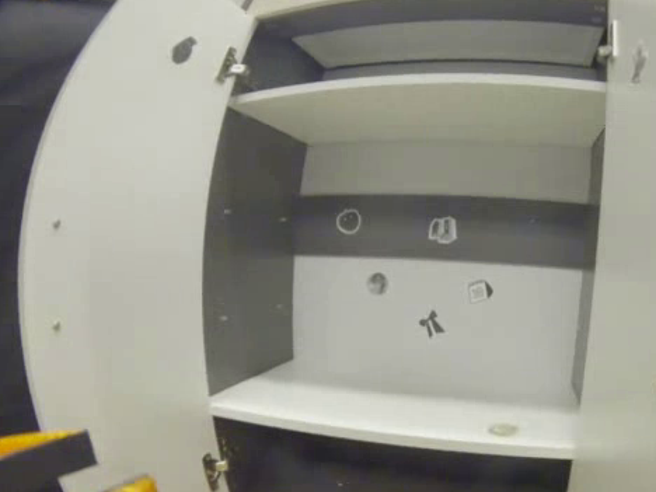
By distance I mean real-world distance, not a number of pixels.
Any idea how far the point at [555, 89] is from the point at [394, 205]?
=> Looks like 0.325 meters.
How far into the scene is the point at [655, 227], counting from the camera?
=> About 0.210 meters.
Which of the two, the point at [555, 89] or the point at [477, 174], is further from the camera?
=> The point at [477, 174] is the farther one.
